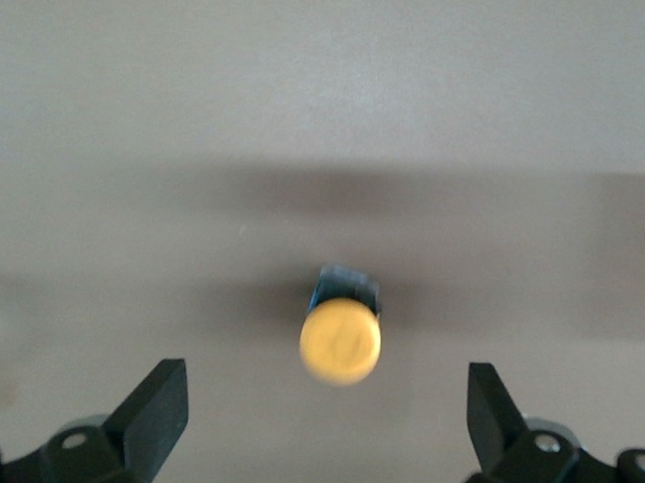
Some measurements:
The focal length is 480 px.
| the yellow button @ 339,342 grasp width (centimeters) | 3.8 |
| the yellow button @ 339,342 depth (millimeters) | 227 |
